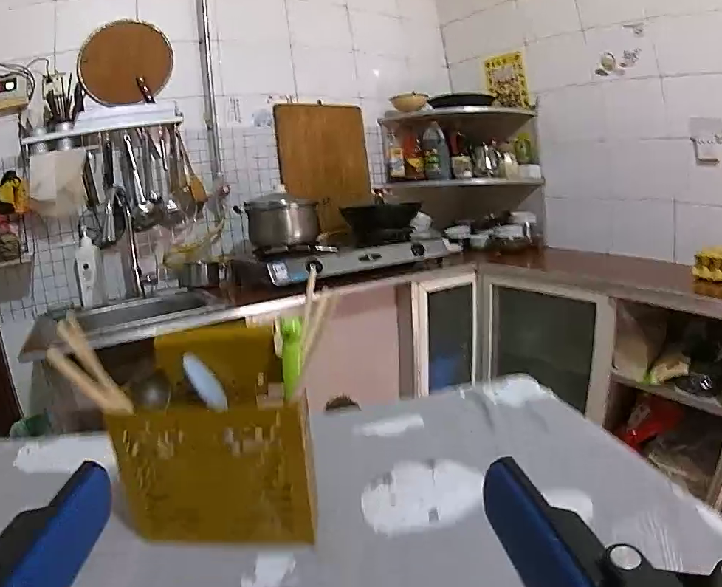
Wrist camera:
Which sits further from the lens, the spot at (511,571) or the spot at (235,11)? The spot at (235,11).
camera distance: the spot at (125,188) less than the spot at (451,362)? Yes.
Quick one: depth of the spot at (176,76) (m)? 1.51 meters.
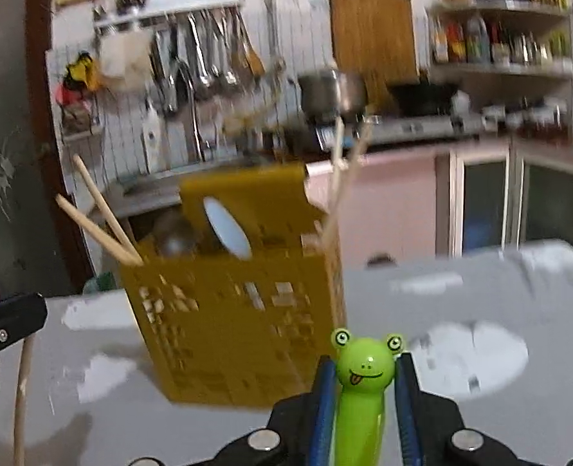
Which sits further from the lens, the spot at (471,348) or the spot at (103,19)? The spot at (103,19).
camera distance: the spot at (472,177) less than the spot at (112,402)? No.
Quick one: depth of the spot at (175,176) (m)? 1.32 meters.
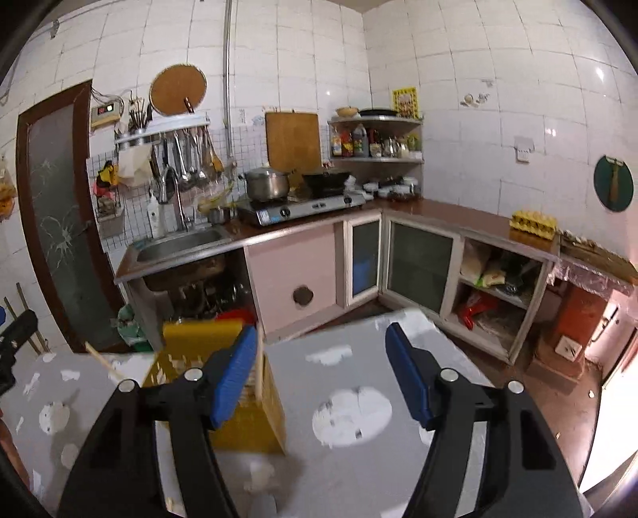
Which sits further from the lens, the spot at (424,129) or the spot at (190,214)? The spot at (424,129).
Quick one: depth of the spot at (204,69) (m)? 1.08 meters.
